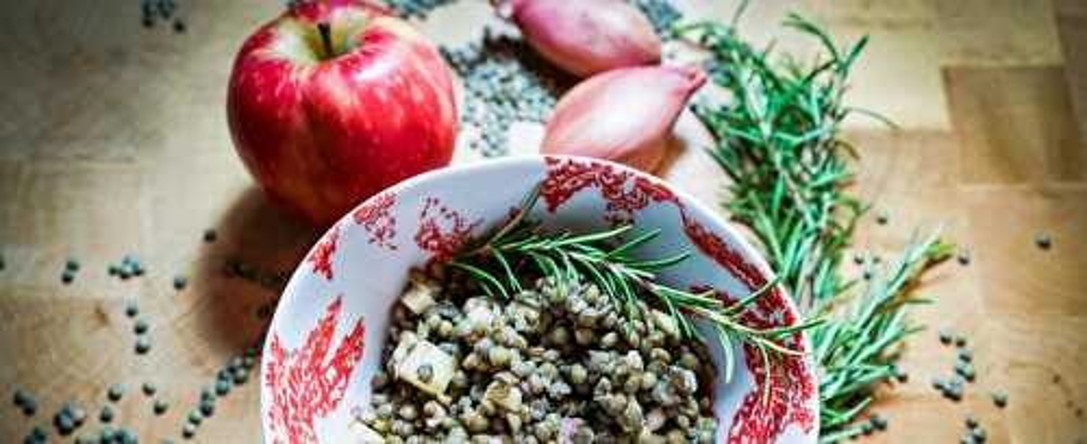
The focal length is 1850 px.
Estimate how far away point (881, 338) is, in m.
0.623
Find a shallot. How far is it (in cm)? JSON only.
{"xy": [622, 114], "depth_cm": 63.3}
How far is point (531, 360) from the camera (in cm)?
56.4
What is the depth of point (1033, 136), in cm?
66.8
